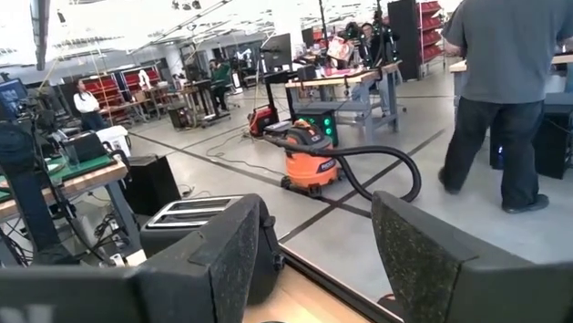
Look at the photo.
The depth gap between the spot at <210, 293> and the farther spot at <189, 145> is 526 centimetres.
Looking at the spot at <275, 12> and the spot at <316, 131>, the camera sits closer to the spot at <316, 131>.
The distance from the camera to the spot at <377, 261> is 180 centimetres.
In this image, the depth of the spot at <528, 205> is roughly 191 centimetres.
The range from the camera to the spot at <301, 233> is 226 centimetres.
The vector from the spot at <189, 145> to the spot at <275, 12> has a length of 280 centimetres.
